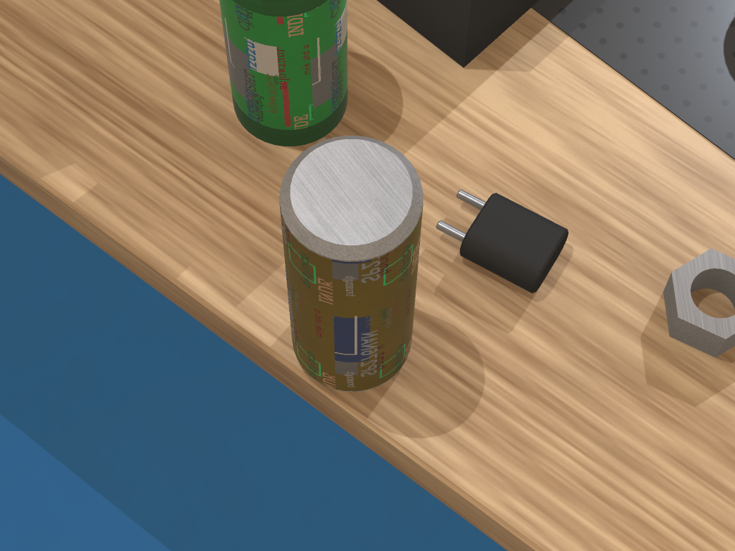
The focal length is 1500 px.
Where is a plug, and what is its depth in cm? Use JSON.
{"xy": [509, 240], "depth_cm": 67.2}
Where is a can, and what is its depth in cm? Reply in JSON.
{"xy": [351, 260], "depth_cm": 54.3}
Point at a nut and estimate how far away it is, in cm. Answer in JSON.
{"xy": [688, 315], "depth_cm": 65.5}
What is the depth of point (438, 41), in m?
0.736
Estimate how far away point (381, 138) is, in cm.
71.9
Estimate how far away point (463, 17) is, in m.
0.703
